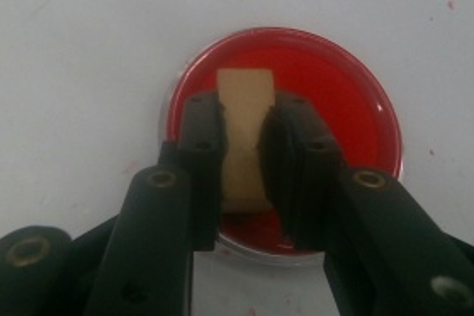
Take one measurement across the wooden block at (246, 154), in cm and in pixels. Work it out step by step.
Physical size ≈ 3.6 cm
Opposite edges: (246, 70), (246, 211)
Apparent size = 211 - 70 = 141 px
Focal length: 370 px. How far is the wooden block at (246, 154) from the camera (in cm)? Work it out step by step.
Depth = focal length · physical size / apparent size = 370 · 3.6 / 141 = 9.4 cm
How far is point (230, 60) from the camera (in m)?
0.125
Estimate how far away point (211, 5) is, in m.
0.151
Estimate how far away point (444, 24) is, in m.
0.158
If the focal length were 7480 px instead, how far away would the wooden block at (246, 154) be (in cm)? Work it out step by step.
Depth = focal length · physical size / apparent size = 7480 · 3.6 / 141 = 191.0 cm
